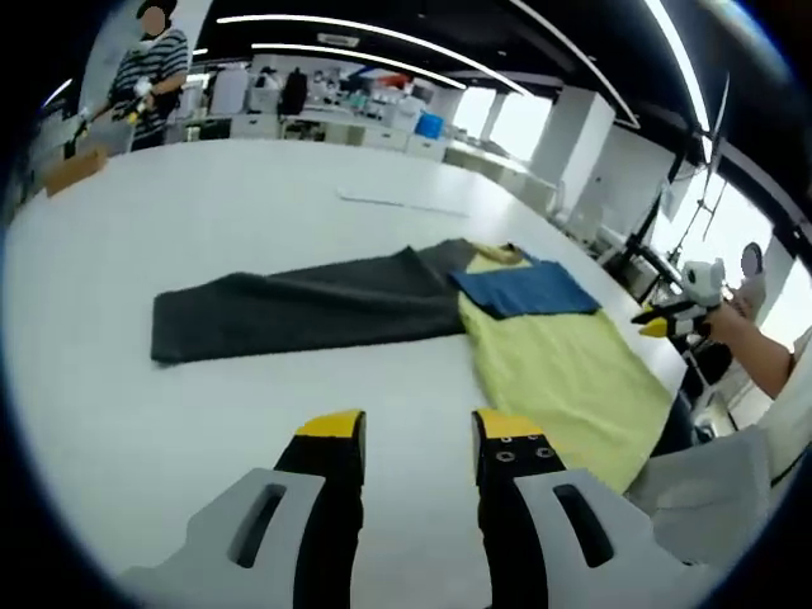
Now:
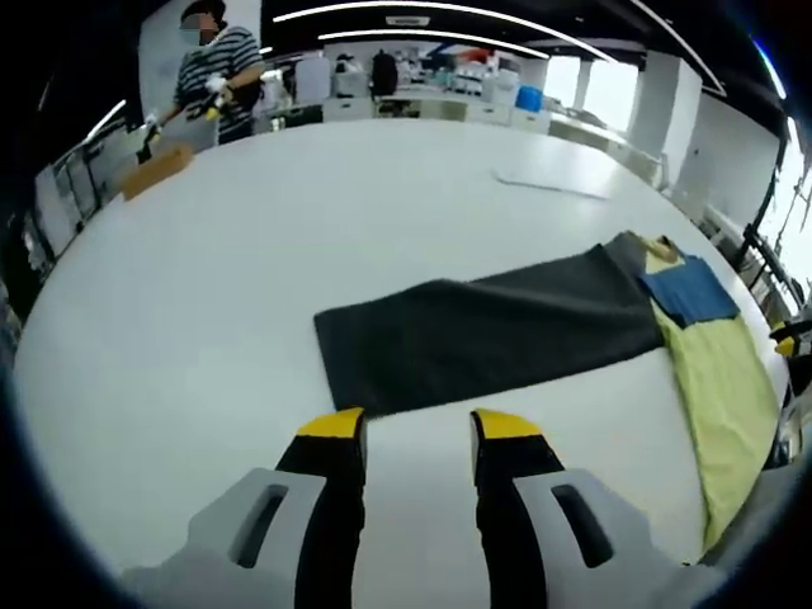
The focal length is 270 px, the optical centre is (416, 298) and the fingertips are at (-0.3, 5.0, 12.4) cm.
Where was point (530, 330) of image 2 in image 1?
[309, 312]
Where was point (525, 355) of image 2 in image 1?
[296, 332]
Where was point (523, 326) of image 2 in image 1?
[303, 309]
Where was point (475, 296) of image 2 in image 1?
[267, 285]
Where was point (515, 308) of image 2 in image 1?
[299, 295]
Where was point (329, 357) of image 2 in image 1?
[156, 332]
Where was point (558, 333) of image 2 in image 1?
[335, 315]
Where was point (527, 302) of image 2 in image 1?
[311, 291]
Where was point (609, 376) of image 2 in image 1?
[383, 353]
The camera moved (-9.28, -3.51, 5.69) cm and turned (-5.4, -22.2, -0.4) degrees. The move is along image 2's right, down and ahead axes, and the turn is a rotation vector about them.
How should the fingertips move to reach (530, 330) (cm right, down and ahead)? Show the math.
Match in image 1: (309, 312)
Lens distortion: too large to triangulate
Depth by eye ≈ 19.5 cm
Right of the camera ≈ 8.8 cm
Down from the camera ≈ 2.5 cm
Offset = (right, down, depth) − fingertips = (8.8, 2.5, 19.5) − (-0.3, 5.0, 12.4) = (9.1, -2.5, 7.1) cm
Between the fingers? no
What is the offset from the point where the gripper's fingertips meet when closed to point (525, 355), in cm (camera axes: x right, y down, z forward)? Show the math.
Match in image 1: (296, 332)
Lens distortion: too large to triangulate
Depth by eye ≈ 17.9 cm
Right of the camera ≈ 7.8 cm
Down from the camera ≈ 4.1 cm
Offset = (right, down, depth) − fingertips = (7.8, 4.1, 17.9) − (-0.3, 5.0, 12.4) = (8.1, -0.9, 5.5) cm
Between the fingers? no
